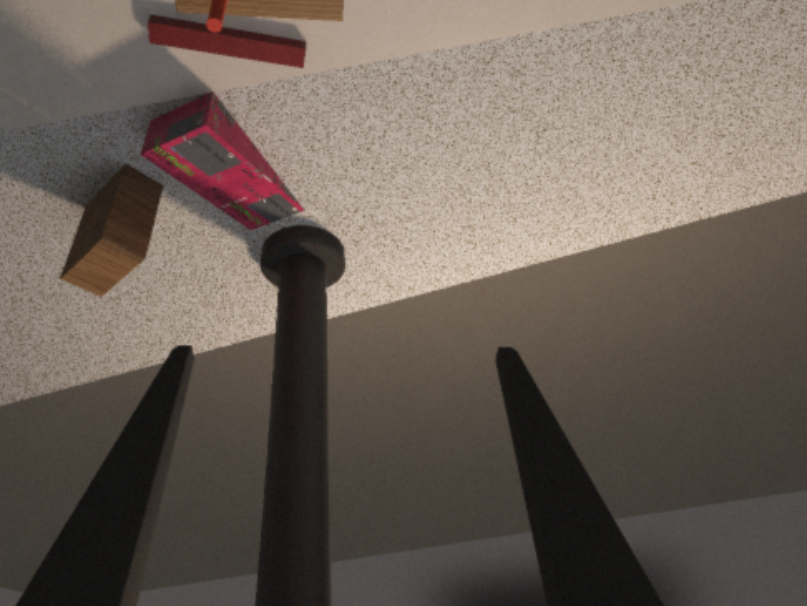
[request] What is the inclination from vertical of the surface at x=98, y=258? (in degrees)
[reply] 89 degrees.
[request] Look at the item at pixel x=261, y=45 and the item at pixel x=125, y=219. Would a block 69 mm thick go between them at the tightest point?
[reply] Yes.
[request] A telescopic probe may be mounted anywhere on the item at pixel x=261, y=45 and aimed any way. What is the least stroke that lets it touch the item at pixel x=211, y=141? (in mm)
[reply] 40 mm.
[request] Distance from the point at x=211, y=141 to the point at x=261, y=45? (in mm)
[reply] 84 mm.
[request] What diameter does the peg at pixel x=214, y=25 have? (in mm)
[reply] 10 mm.
